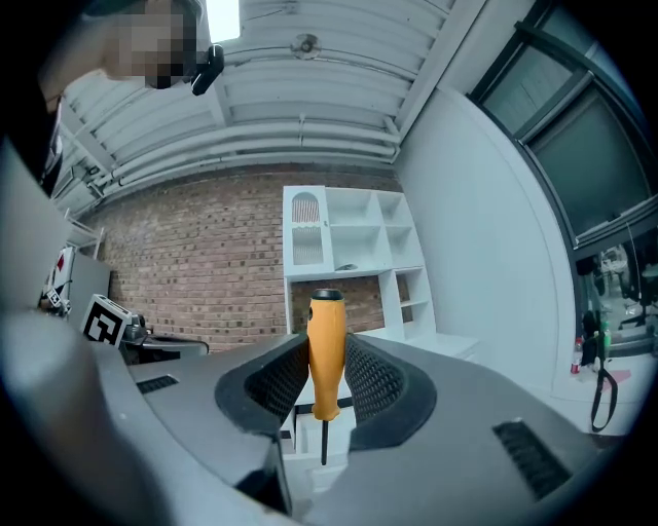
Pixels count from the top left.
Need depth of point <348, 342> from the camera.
Approx. 101 millimeters
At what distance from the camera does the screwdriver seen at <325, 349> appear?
Approx. 100 millimeters
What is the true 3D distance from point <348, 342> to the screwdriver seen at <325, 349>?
Approx. 17 millimeters
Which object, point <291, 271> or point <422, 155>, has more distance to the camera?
Point <422, 155>
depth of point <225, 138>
Approx. 1056 millimeters
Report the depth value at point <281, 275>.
Approx. 1186 millimeters
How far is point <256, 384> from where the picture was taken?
Approx. 55 millimeters
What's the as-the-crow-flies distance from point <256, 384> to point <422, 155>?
Approx. 1887 millimeters
